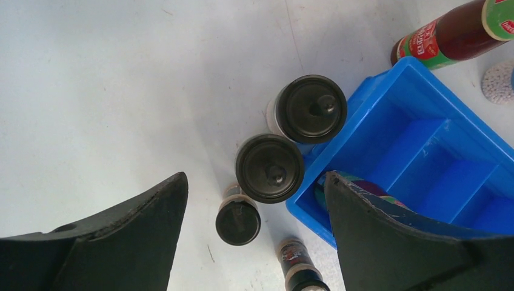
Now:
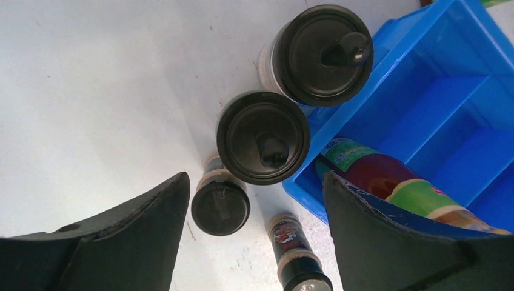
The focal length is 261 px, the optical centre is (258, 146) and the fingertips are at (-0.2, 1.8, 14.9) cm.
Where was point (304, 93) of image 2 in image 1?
[299, 135]
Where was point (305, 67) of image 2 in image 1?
[298, 117]
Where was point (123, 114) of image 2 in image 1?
[160, 154]
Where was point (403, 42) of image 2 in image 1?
[373, 96]
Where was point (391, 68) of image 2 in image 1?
[365, 114]
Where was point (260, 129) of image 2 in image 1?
[266, 161]
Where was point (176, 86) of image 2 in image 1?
[202, 132]
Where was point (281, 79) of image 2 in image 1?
[282, 125]
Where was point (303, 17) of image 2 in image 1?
[296, 83]
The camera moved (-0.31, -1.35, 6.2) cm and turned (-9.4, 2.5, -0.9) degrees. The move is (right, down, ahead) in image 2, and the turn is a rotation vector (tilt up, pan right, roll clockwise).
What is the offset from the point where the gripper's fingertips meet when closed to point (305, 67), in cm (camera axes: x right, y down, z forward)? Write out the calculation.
Same point in image 1: (298, 117)
Lens distortion: small
Without the rotation = (298, 117) rotated by (9.4, -2.5, 0.9) degrees = (288, 73)
Parallax in x = 288 - 305 = -17 px
Pixels from centre = 288 - 258 = 30 px
Depth = (focal length · move right - pixels from centre · move ahead) / parallax = (261 · (-0.31) - 30 · 6.2) / (-17) = (-80.91 - 186) / (-17) = -266.91 / (-17) = 15.7 cm
Right of the camera = (x - centre x) · depth / focal length = (305 - 258) · 15.7 / 261 = 2.8 cm
Down from the camera = (y - centre y) · depth / focal length = (67 - 146) · 15.7 / 261 = -4.8 cm
Offset = (right, down, depth) - fingertips = (2.8, -4.8, 15.7) - (-0.2, 1.8, 14.9) = (3.0, -6.6, 0.8) cm
Between the fingers? no
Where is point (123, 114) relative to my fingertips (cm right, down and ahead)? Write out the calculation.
Same point in image 1: (160, 154)
Lens distortion: small
Without the rotation = (160, 154) rotated by (9.4, -2.5, 0.9) degrees = (146, 109)
Parallax in x = 146 - 123 = 23 px
Pixels from centre = 146 - 258 = -112 px
Depth = (focal length · move right - pixels from centre · move ahead) / parallax = (261 · (-0.31) - (-112) · 6.2) / 23 = (-80.91 - (-694.4)) / 23 = 613.49 / 23 = 26.7 cm
Right of the camera = (x - centre x) · depth / focal length = (123 - 258) · 26.7 / 261 = -13.8 cm
Down from the camera = (y - centre y) · depth / focal length = (114 - 146) · 26.7 / 261 = -3.3 cm
Offset = (right, down, depth) - fingertips = (-13.8, -3.3, 26.7) - (-0.2, 1.8, 14.9) = (-13.6, -5.1, 11.8) cm
Between the fingers? no
